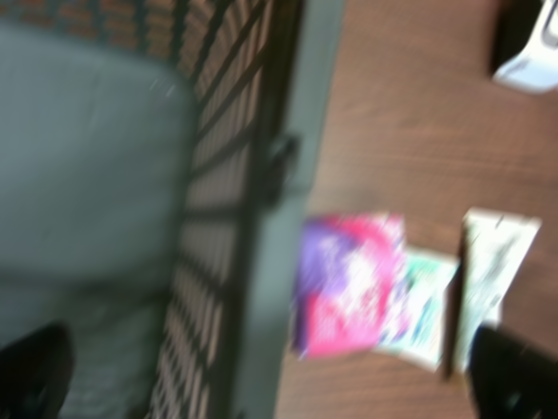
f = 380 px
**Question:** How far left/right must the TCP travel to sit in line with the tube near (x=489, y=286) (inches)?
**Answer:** right: 10.2 inches

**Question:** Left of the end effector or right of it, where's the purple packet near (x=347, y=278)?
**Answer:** right

